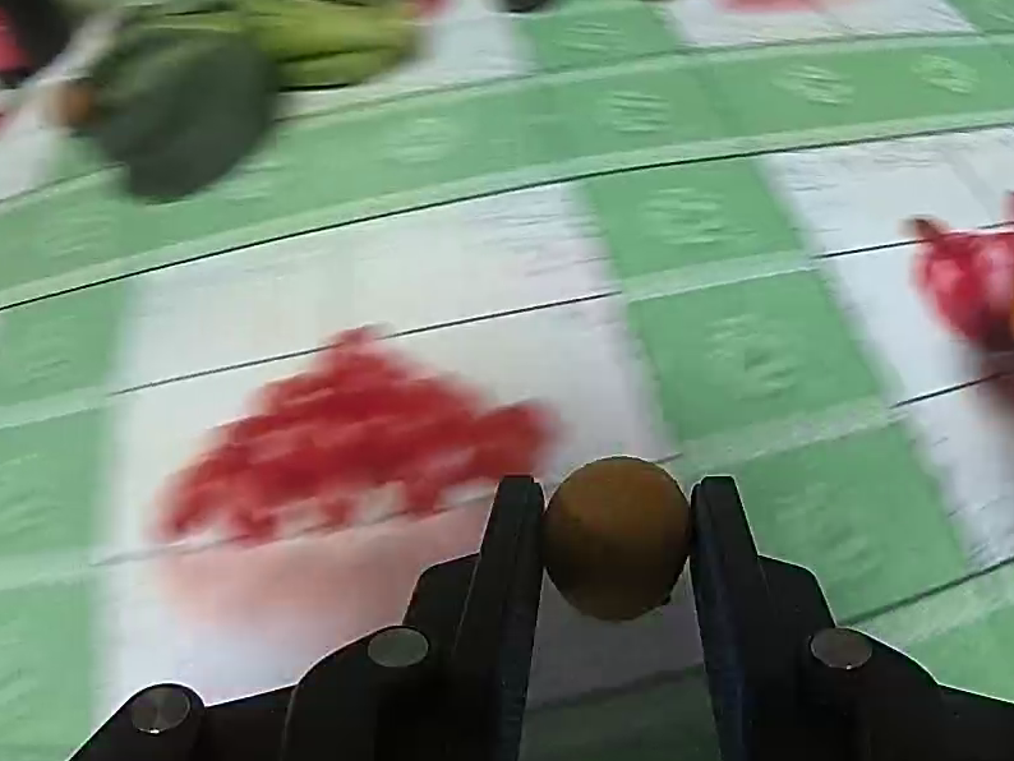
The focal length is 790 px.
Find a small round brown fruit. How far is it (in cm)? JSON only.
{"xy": [618, 527], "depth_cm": 10.9}
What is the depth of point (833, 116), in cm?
25.5
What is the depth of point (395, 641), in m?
0.079
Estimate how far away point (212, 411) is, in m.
0.179
